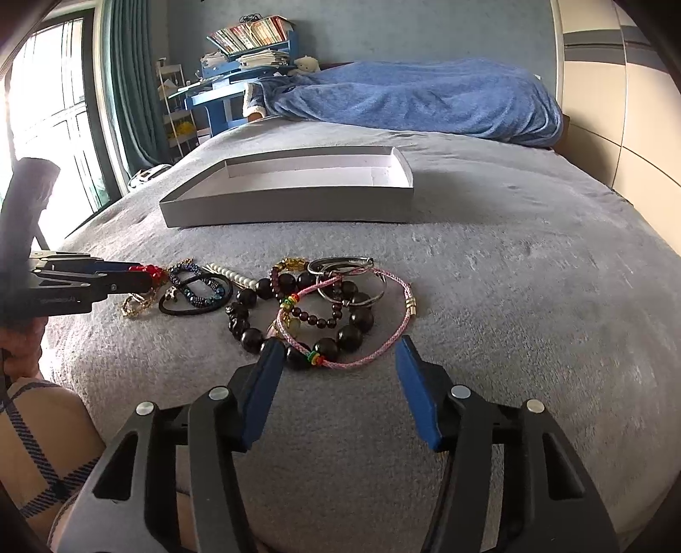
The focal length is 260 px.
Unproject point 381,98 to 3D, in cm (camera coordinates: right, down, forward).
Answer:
(17.4, -71.5, 84.9)

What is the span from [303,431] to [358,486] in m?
0.04

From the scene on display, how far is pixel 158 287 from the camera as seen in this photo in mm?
190

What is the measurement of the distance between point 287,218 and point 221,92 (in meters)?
1.64

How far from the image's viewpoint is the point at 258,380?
0.08 metres

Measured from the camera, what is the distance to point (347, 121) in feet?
3.01

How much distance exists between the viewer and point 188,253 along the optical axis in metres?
0.23

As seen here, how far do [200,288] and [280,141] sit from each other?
0.60 metres

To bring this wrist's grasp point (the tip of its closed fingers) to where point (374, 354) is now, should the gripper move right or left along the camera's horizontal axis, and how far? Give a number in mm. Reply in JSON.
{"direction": "right", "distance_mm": 18}

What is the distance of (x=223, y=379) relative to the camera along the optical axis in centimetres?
12.5

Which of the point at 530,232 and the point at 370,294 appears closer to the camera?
the point at 370,294

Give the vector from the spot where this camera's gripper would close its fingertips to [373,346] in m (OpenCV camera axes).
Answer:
(0.018, 0.000, 0.010)

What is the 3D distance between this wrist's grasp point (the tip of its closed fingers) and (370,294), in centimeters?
5.5

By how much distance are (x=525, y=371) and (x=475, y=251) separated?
0.12 m

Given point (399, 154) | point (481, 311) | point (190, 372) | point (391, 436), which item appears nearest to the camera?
point (391, 436)

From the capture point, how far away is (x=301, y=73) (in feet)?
4.34

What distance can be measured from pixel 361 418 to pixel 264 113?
1.22m

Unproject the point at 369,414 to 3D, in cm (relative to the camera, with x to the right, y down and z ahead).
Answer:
(1.5, 6.2, 10.9)

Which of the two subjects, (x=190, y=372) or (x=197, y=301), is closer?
(x=190, y=372)

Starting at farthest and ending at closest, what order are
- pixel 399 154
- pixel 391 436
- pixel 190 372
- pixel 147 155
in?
pixel 147 155 → pixel 399 154 → pixel 190 372 → pixel 391 436

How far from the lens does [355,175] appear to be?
1.174ft

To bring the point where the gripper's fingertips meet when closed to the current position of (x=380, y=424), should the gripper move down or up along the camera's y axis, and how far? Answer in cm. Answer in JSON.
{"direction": "down", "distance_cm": 2.9}

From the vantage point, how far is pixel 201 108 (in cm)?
163.0

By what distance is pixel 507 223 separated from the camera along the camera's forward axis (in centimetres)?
24.3

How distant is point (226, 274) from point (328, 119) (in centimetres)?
99.7

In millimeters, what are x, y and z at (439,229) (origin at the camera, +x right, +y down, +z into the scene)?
(97, -48, 233)

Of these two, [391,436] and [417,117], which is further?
[417,117]
